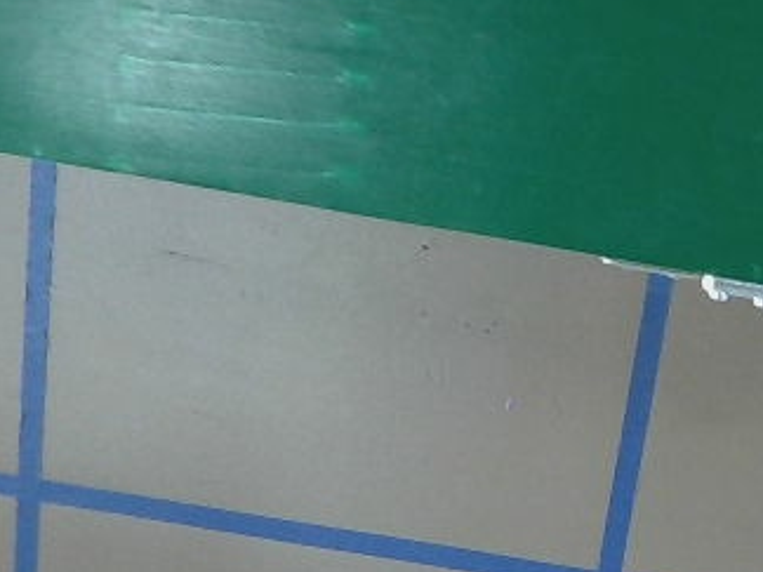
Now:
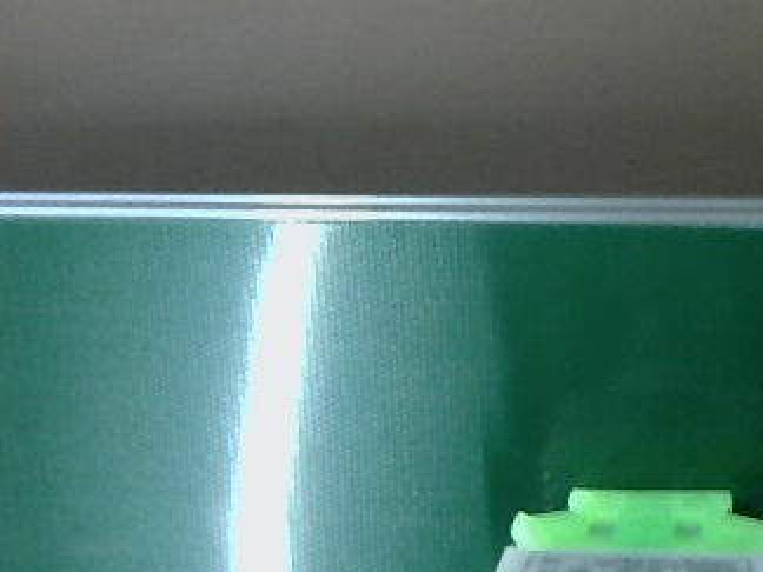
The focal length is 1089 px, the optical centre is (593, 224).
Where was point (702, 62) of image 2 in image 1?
out of view
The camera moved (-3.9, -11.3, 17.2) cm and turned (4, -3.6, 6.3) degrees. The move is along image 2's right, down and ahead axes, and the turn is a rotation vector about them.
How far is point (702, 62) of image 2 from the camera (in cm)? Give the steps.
Match in image 1: out of view, so can't triangulate
Depth by eye ≈ 21.6 cm
